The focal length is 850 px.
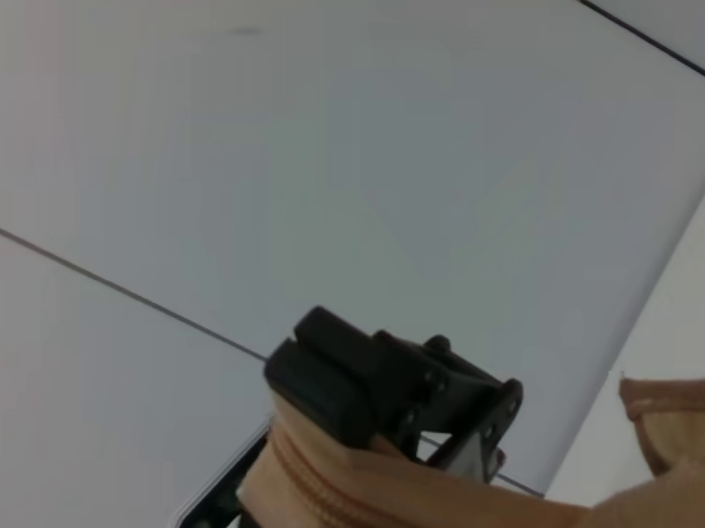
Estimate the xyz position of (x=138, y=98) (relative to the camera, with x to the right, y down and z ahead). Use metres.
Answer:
(-0.180, -0.140, 0.728)

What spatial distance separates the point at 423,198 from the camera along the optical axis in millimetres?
760

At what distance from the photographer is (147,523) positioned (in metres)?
0.748

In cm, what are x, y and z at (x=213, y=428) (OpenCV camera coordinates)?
(-12.1, 14.3, 75.1)

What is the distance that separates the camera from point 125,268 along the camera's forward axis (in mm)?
735

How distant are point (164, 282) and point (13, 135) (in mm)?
172

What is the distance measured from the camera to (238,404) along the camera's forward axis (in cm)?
75.3

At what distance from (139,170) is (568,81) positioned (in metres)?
0.386

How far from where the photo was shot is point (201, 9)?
2.396 feet

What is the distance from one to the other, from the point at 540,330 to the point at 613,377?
0.245 feet

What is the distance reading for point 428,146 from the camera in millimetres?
759

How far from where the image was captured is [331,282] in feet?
2.479

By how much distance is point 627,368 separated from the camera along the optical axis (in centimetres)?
74.0

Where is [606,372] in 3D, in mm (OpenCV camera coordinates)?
(230, 99, 774)

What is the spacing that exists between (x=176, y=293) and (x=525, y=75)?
36.4cm

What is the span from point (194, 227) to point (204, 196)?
1.11 inches

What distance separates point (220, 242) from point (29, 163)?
0.552 ft

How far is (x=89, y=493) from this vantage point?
74.1cm
